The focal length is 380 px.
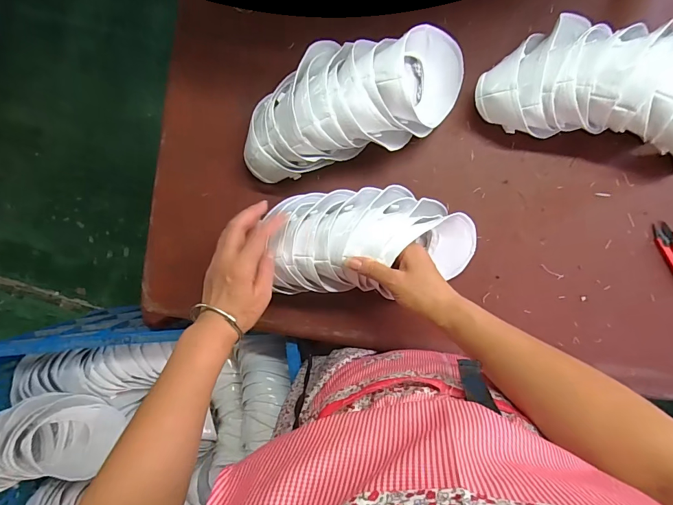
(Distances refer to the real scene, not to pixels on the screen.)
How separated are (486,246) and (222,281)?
1.268 ft

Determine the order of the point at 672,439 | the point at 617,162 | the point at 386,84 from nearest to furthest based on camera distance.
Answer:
the point at 672,439, the point at 386,84, the point at 617,162

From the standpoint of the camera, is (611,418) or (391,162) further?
(391,162)

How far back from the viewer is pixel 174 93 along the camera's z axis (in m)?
0.592

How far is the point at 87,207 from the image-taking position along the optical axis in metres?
1.369

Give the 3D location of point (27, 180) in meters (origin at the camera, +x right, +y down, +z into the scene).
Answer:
(-1.093, -0.256, 1.358)

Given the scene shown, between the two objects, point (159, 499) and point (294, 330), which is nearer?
point (159, 499)

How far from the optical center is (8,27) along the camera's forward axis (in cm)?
127.6

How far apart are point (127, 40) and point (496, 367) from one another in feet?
5.094

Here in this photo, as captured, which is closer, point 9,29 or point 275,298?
point 275,298

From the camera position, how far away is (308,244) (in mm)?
488

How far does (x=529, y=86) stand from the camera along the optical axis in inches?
19.11

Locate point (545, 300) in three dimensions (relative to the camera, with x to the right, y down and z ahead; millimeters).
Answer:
(314, 73, 576)

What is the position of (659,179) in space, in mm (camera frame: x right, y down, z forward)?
(460, -104, 547)

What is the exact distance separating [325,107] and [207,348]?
12.43 inches

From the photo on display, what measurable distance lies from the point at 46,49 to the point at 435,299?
1576mm

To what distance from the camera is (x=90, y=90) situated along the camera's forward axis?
1314 millimetres

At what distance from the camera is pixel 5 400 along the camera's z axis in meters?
0.799

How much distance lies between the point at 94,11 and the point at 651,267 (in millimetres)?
1708

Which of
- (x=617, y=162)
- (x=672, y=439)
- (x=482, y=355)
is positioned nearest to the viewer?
(x=672, y=439)

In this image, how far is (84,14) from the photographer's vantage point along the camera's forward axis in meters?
1.302

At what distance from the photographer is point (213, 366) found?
0.419 meters

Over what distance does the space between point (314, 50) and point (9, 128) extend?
4.563 feet
